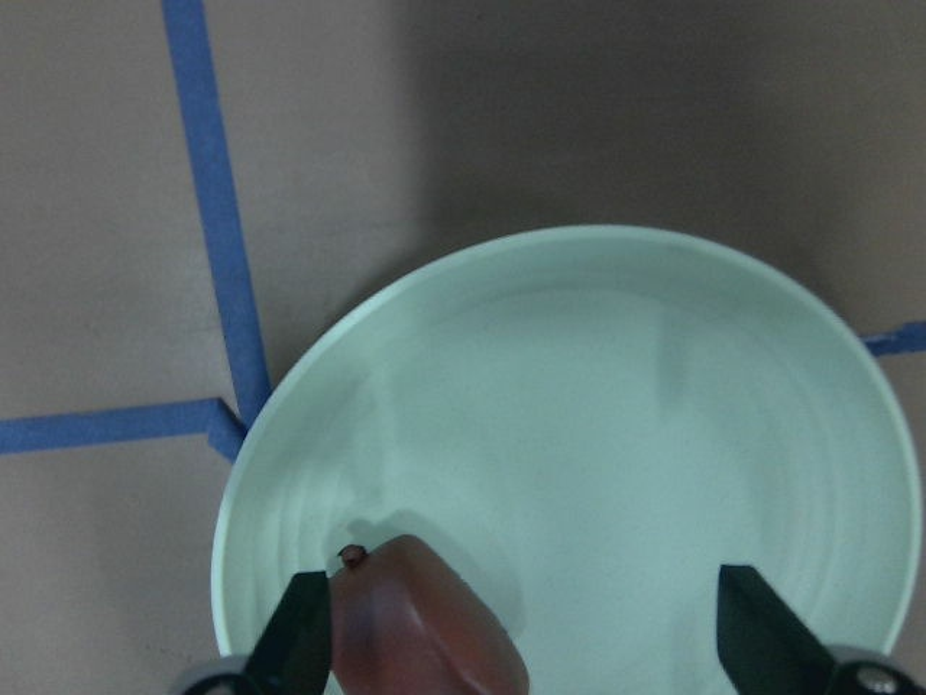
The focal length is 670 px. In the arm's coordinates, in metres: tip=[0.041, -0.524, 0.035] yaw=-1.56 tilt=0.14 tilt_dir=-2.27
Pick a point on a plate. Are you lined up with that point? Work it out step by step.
Plate: pixel (605, 413)
Spot straight below the gripper: (493, 512)
Error right in the image ≈ 0.034 m
Error up in the image ≈ 0.030 m
Image right, in the arm's axes = (cos(yaw), sin(yaw)) = (cos(-1.56), sin(-1.56)) = (0.011, -1.000)
Image up, in the arm's axes = (-sin(yaw), cos(yaw)) = (1.000, 0.011)
Move = error right × image right + error up × image up = 0.034 × (0.011, -1.000) + 0.030 × (1.000, 0.011) = (0.030, -0.034) m
Goal = tip + move = (0.041, -0.524) + (0.030, -0.034) = (0.071, -0.558) m
Distance to move = √(0.030² + (-0.034)²) = 0.045 m
Lined up (within 0.02 m)? 0.045 ≥ 0.02, so no
